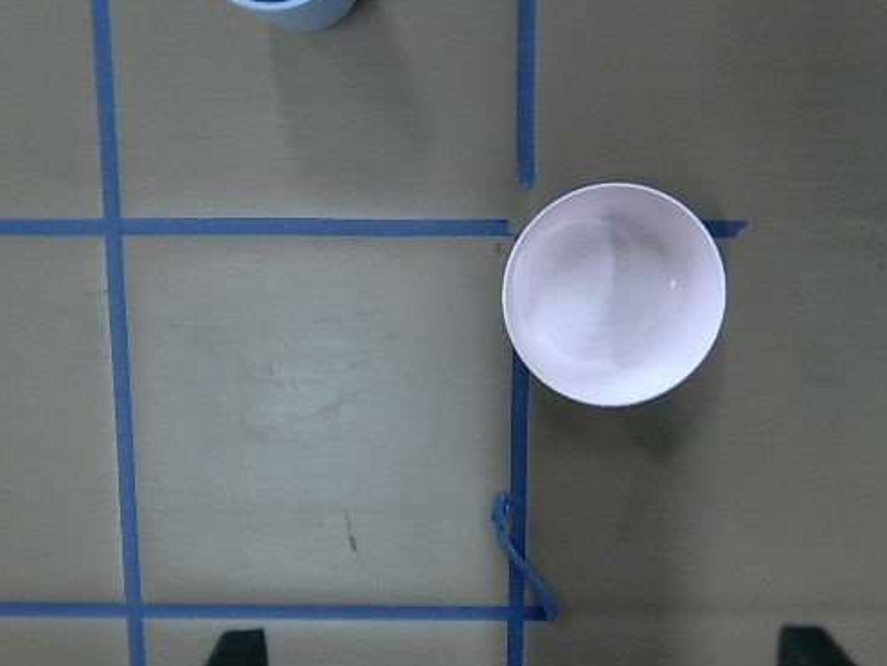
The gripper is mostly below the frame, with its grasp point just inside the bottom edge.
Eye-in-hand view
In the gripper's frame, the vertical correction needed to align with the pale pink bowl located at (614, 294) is 4.7 cm up.
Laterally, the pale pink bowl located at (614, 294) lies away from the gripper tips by 7.7 cm right.
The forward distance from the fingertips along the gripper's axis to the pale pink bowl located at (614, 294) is 33.3 cm.
